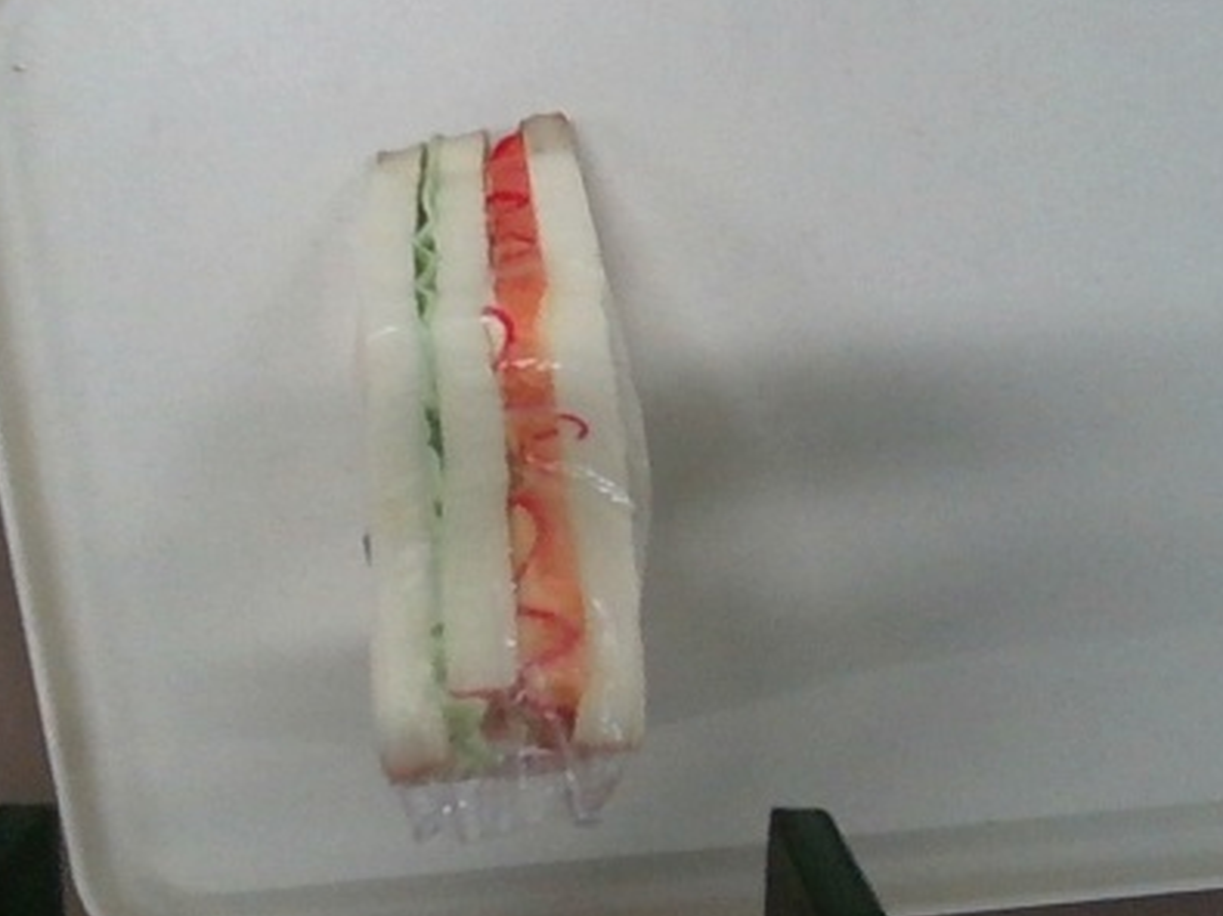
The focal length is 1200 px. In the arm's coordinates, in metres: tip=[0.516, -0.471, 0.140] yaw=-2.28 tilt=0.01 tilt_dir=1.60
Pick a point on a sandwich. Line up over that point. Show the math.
Sandwich: at (500, 465)
Spot straight below the gripper: (440, 714)
Error right in the image ≈ 0.009 m
Error up in the image ≈ 0.038 m
Image right, in the arm's axes = (cos(yaw), sin(yaw)) = (cos(-2.28), sin(-2.28)) = (-0.651, -0.759)
Image up, in the arm's axes = (-sin(yaw), cos(yaw)) = (0.759, -0.651)
Move = error right × image right + error up × image up = 0.009 × (-0.651, -0.759) + 0.038 × (0.759, -0.651) = (0.023, -0.032) m
New position = tip + move = (0.516, -0.471) + (0.023, -0.032) = (0.539, -0.503) m
Length of the move = √(0.023² + (-0.032)²) = 0.039 m
Already lined up (within 0.02 m)? 0.039 ≥ 0.02, so no
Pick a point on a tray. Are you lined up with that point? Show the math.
Tray: at (1125, 143)
Spot straight below the gripper: (440, 714)
Error right in the image ≈ 0.155 m
Error up in the image ≈ 0.097 m
Image right, in the arm's axes = (cos(yaw), sin(yaw)) = (cos(-2.28), sin(-2.28)) = (-0.651, -0.759)
Image up, in the arm's axes = (-sin(yaw), cos(yaw)) = (0.759, -0.651)
Move = error right × image right + error up × image up = 0.155 × (-0.651, -0.759) + 0.097 × (0.759, -0.651) = (-0.027, -0.181) m
New position = tip + move = (0.516, -0.471) + (-0.027, -0.181) = (0.489, -0.652) m
Length of the move = √((-0.027)² + (-0.181)²) = 0.183 m
Lined up (within 0.02 m)? 0.183 ≥ 0.02, so no
